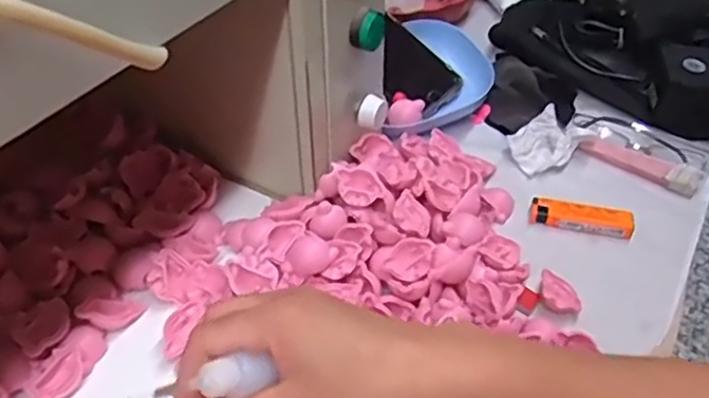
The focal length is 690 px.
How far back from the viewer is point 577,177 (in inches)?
22.87

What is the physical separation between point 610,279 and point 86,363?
0.349 meters

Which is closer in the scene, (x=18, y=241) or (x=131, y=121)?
(x=18, y=241)

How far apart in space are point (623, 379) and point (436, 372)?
9.9 cm

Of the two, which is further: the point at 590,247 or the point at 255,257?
the point at 590,247

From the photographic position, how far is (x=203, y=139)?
0.530 m

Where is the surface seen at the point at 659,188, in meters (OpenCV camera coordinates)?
(0.262, -0.009, 0.562)

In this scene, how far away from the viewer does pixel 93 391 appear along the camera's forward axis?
0.424 metres

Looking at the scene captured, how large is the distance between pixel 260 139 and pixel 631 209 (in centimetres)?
30.6

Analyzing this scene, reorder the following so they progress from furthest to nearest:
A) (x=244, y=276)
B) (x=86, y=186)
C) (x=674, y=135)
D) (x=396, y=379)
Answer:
(x=674, y=135), (x=86, y=186), (x=244, y=276), (x=396, y=379)

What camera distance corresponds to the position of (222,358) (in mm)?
337

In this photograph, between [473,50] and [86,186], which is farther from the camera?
[473,50]

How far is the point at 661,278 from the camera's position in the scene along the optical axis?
1.625 feet

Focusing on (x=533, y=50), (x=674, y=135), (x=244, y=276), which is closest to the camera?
(x=244, y=276)

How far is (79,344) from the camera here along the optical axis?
1.422 feet

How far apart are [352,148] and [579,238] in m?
0.192

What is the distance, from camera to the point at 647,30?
0.692 m

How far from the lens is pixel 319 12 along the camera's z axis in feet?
1.433

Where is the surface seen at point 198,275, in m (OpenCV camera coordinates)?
(-0.100, 0.049, 0.467)

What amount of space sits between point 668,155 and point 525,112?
5.26 inches

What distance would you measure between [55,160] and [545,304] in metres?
0.395

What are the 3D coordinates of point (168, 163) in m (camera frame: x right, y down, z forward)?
(-0.137, -0.027, 0.536)

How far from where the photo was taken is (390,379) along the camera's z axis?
1.067ft
